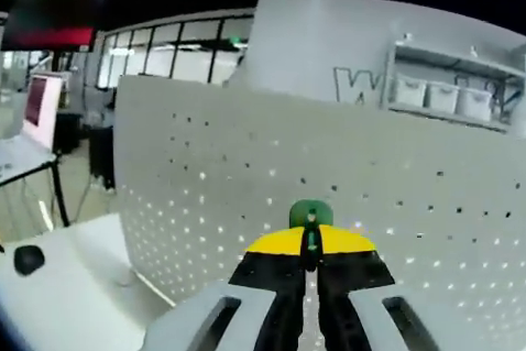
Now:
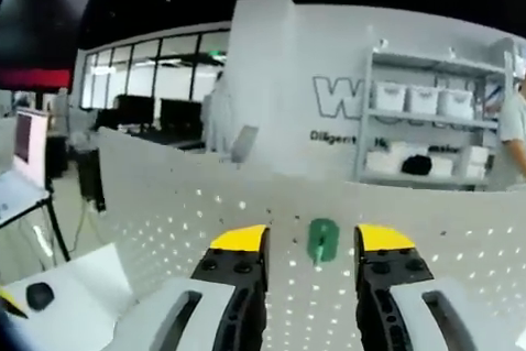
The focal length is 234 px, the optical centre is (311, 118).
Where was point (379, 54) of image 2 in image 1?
[401, 47]
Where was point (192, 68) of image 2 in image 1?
[211, 54]
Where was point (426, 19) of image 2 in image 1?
[449, 18]
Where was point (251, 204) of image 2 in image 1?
[290, 137]
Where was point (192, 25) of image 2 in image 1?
[214, 10]
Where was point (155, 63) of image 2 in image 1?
[175, 47]
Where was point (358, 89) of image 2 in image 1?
[378, 83]
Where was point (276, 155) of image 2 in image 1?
hidden
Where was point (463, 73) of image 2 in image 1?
[484, 74]
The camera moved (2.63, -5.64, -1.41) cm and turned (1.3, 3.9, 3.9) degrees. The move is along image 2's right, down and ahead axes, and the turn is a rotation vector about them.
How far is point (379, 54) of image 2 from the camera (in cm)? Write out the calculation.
Match in image 1: (401, 47)
Lens distortion: too large to triangulate
Estimated depth ≈ 202.7 cm
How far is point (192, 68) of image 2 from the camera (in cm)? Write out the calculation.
Match in image 1: (211, 54)
Lens distortion: too large to triangulate
Estimated depth ≈ 358.4 cm
